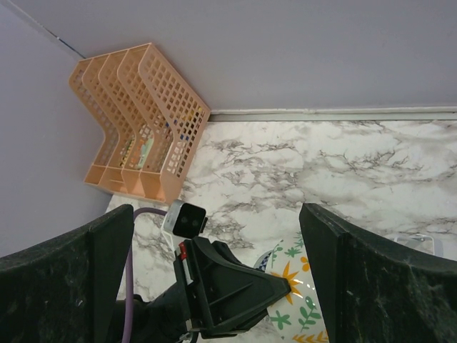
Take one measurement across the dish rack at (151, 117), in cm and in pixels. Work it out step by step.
Physical span ≈ 40.1 cm
Edge pixels: (131, 48), (156, 200)
Apparent span = √((156 - 131)² + (200 - 48)²) = 154 px
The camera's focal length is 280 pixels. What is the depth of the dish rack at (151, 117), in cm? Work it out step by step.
Depth = focal length × physical span / apparent span = 280 × 40.1 / 154 = 72.9 cm
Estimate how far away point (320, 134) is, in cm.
65.5
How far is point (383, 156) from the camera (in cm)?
56.4
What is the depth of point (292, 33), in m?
0.518
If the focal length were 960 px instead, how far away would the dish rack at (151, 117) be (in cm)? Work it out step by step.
Depth = focal length × physical span / apparent span = 960 × 40.1 / 154 = 250.0 cm
